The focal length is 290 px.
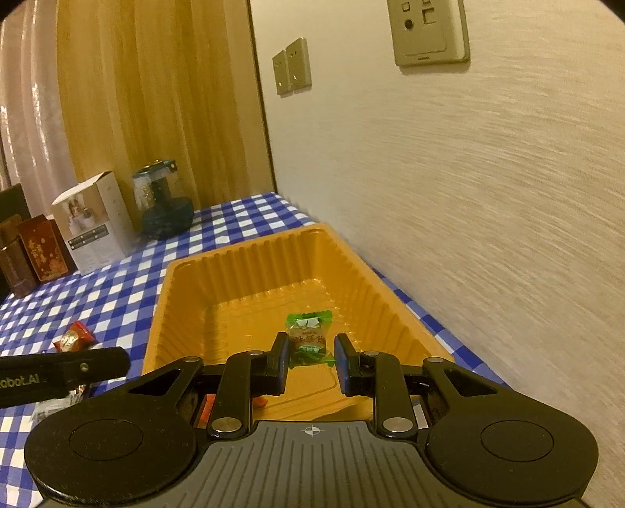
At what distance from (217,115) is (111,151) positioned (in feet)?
0.901

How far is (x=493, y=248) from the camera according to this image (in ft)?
0.640

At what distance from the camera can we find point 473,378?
0.072 meters

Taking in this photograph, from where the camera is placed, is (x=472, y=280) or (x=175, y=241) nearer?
(x=472, y=280)

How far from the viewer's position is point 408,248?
0.306 meters

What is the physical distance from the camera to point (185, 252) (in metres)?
0.517

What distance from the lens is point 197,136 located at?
2.019ft

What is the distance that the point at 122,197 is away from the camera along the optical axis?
1.957 ft

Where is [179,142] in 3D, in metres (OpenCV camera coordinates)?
(-0.314, -0.307, 0.602)

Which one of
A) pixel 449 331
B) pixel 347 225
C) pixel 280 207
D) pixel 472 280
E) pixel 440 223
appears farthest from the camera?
pixel 280 207

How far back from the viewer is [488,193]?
18.4 cm

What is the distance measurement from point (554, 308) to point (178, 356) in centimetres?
30.7

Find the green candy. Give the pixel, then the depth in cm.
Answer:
(309,336), 14.1 cm

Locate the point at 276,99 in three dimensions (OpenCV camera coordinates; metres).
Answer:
(-0.073, -0.367, 0.549)

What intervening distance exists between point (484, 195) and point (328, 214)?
31.9 cm

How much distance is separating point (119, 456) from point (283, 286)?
33.7 cm

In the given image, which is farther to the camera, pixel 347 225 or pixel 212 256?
pixel 347 225

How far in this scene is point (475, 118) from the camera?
0.168m
